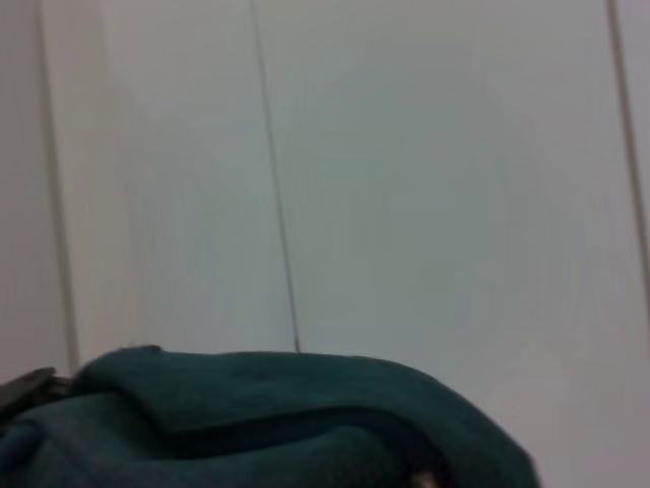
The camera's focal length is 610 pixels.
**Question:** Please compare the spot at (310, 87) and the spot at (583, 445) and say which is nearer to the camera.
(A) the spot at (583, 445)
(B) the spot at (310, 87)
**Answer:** A

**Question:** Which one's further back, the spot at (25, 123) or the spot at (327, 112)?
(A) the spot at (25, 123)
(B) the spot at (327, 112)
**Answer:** A

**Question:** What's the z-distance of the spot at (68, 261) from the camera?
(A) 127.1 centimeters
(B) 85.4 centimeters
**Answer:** A

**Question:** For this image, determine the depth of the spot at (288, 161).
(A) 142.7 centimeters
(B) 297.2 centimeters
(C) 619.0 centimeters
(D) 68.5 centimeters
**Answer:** D

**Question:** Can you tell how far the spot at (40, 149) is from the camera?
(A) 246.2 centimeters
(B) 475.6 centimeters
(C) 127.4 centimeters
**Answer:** C

